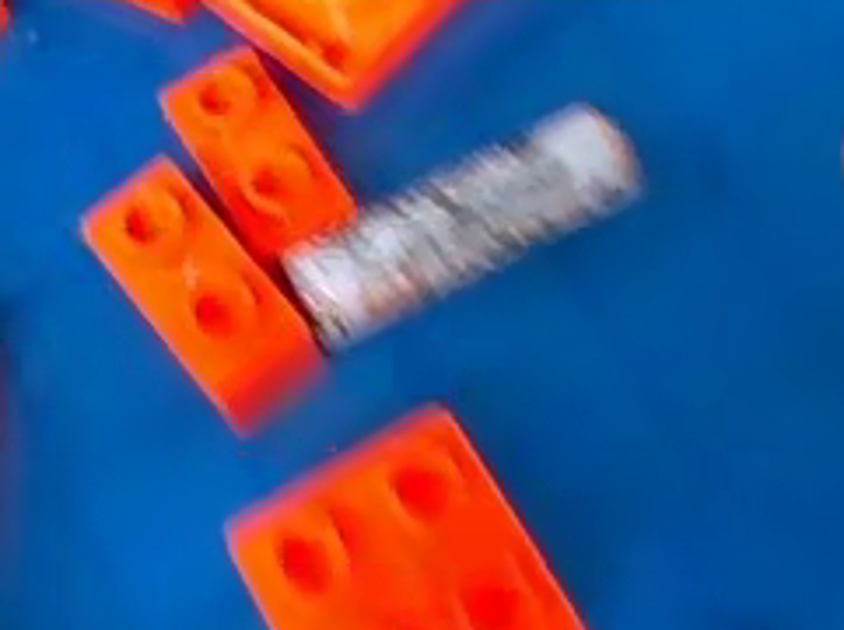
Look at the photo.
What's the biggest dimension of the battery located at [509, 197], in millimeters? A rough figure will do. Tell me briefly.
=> 47 mm or so.
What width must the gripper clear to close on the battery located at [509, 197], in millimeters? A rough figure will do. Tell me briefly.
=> Close to 15 mm.
